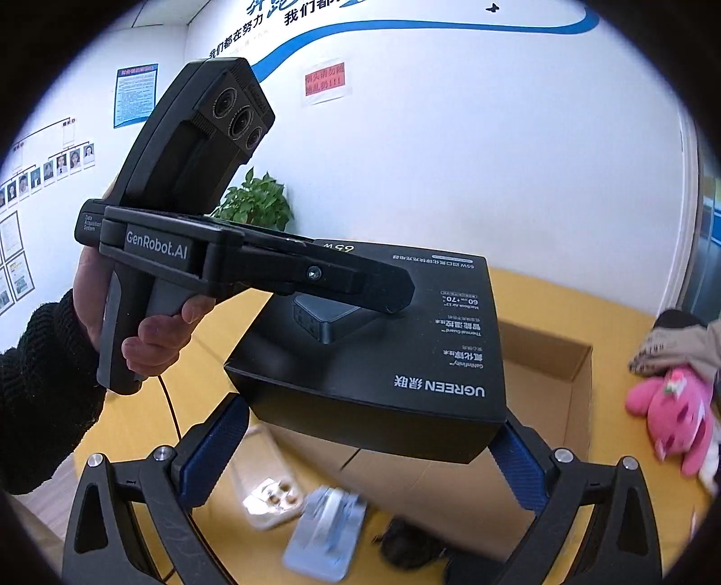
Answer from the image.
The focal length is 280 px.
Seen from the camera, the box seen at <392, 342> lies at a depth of 9.8cm.
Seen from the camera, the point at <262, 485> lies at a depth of 27.2cm.
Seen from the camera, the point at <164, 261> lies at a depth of 6.9cm.
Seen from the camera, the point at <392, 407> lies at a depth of 8.0cm.
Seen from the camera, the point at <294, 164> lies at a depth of 117.0cm.
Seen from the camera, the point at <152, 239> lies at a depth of 6.8cm.
